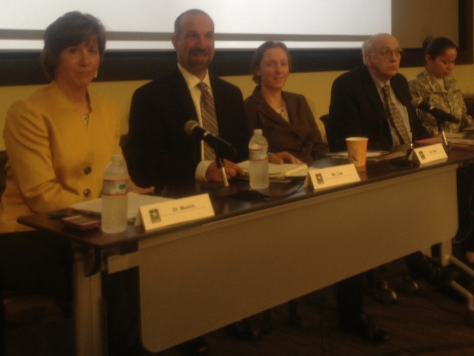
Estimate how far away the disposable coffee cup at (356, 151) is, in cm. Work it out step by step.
Endpoints: (357, 136), (357, 169)
True size ≈ 12.0 cm
Apparent size = 169 - 136 = 33 px
Focal length ≈ 630 px
Distance from the camera = focal length * true size / apparent size = 630 * 12.0 / 33 = 229.1 cm
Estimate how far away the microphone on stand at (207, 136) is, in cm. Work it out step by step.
Endpoints: (185, 123), (234, 156)
True size ≈ 16.5 cm
Apparent size = sqrt((234 - 185)^2 + (156 - 123)^2) = 59 px
Distance from the camera = focal length * true size / apparent size = 630 * 16.5 / 59 = 176.2 cm
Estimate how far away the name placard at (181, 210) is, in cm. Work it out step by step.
Endpoints: (140, 220), (211, 203)
True size ≈ 18.2 cm
Apparent size = sqrt((211 - 140)^2 + (220 - 203)^2) = 73 px
Distance from the camera = focal length * true size / apparent size = 630 * 18.2 / 73 = 157.1 cm
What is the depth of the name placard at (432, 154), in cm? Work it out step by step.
Endpoints: (413, 158), (446, 151)
True size ≈ 12.7 cm
Apparent size = sqrt((446 - 413)^2 + (158 - 151)^2) = 34 px
Distance from the camera = focal length * true size / apparent size = 630 * 12.7 / 34 = 235.3 cm
